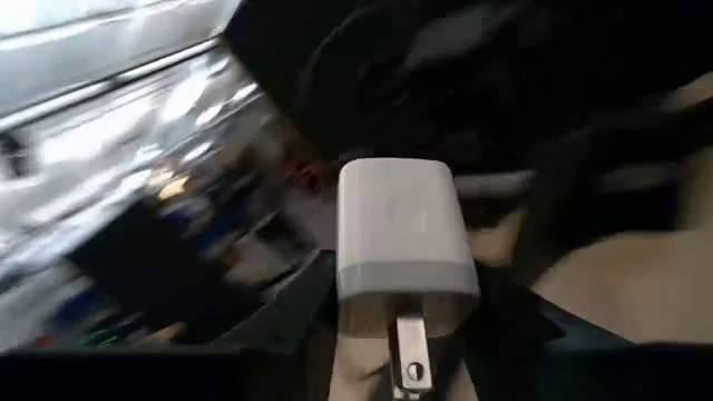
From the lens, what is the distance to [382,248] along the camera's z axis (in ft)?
0.277

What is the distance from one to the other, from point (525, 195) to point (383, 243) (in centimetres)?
13.6

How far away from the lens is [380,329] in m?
0.093

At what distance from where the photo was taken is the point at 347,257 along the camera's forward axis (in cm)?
8.4

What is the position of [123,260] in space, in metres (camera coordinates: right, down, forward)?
(-1.738, 0.416, 2.631)

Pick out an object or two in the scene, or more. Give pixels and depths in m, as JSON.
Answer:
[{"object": "white charger block", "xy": [401, 238], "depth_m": 0.086}]

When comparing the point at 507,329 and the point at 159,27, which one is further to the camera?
the point at 159,27

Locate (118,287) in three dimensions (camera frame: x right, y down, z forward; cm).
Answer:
(-173.9, 60.9, 258.1)

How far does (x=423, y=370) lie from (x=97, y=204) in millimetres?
4695

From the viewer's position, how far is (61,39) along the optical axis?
2834mm

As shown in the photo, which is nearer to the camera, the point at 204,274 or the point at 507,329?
the point at 507,329

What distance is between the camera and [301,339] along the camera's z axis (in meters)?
0.059

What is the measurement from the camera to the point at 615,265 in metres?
0.391

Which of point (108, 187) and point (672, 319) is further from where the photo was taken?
point (108, 187)

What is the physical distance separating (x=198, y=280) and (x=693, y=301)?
3029 mm

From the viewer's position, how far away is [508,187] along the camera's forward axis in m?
0.200

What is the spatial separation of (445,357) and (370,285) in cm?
38.4

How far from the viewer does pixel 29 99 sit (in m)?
2.923
